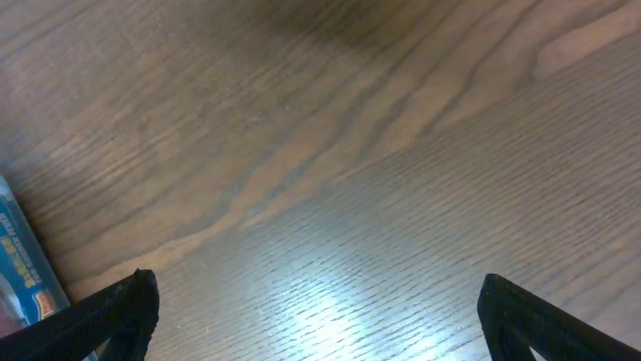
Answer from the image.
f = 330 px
depth of the blue packet	9 inches
fingertip-to-blue packet lateral offset	8 inches to the left
